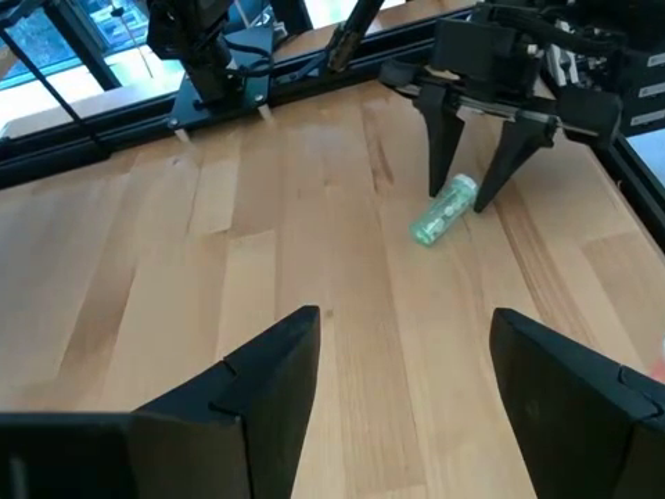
[INFO] closer to camera (the spot at <419, 157> vs the spot at <604, 183>): the spot at <604, 183>
[INFO] distant one of the spot at <323, 272>, the spot at <643, 392>: the spot at <323, 272>
[INFO] the spot at <40, 331> to the spot at <419, 157> straight line: 381mm
[INFO] viewer distance to the spot at <207, 451>: 50mm
[INFO] d_depth(the spot at <49, 198>, the spot at <40, 331>): 144mm
